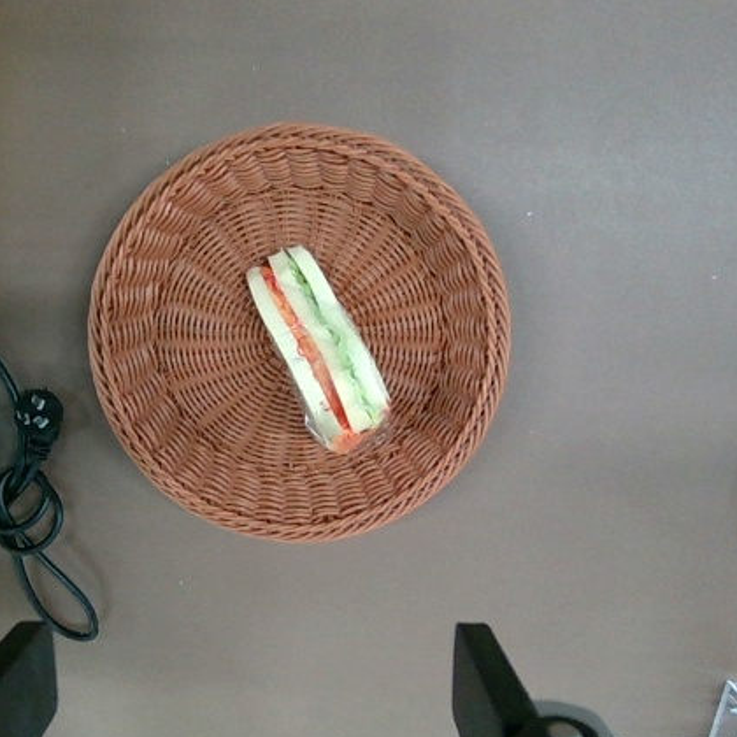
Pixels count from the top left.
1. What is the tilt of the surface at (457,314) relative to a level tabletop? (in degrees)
60
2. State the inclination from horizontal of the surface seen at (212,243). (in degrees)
8
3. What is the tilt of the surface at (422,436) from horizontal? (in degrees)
58
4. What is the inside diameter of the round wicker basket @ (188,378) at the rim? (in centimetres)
27.4
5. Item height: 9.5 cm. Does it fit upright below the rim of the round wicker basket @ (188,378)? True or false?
False
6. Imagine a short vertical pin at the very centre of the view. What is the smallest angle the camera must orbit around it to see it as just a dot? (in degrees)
13
